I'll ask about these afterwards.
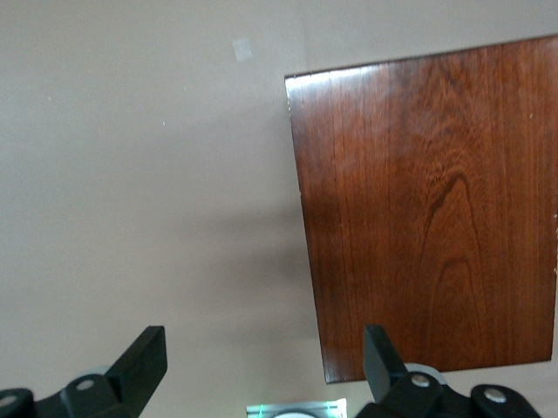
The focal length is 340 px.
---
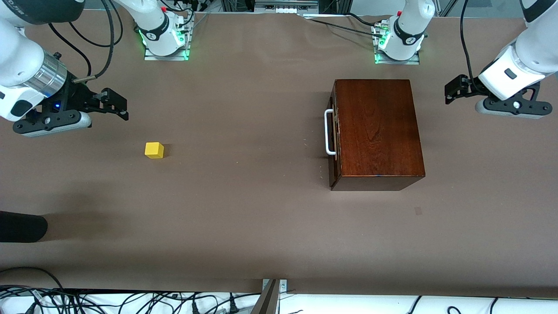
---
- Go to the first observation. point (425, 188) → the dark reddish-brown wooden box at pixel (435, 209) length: 2.4 centimeters.
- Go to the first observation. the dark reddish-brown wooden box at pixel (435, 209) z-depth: 33.9 centimeters.
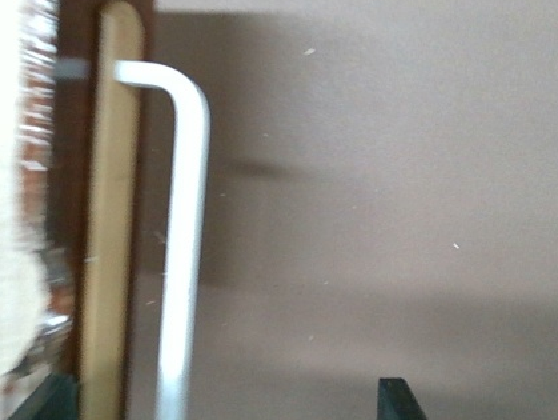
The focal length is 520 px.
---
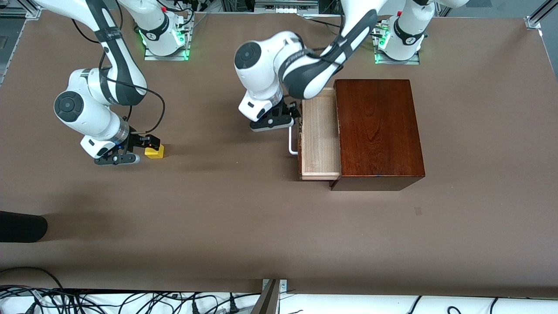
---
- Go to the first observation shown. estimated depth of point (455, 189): 33.3 centimeters.
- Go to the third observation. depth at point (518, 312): 29.9 centimeters.
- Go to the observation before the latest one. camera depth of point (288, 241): 31.8 centimeters.
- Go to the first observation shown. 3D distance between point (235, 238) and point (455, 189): 35.6 centimeters.
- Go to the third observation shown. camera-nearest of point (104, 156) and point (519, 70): Point (104, 156).
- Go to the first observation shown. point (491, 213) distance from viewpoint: 33.8 centimeters.
